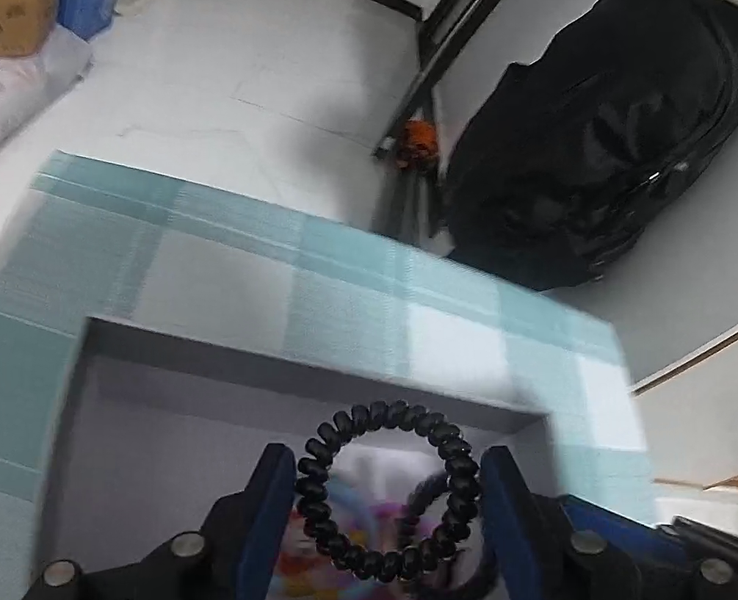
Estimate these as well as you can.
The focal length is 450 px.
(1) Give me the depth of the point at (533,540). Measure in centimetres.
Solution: Depth: 7.1 centimetres.
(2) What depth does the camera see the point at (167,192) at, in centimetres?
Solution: Maybe 23.0 centimetres.
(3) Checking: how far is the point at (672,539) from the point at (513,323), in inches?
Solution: Close to 7.7 inches.
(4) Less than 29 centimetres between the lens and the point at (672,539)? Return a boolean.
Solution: true
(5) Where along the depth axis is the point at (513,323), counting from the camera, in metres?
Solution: It's 0.302 metres away.
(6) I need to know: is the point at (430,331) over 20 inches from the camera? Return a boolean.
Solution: false
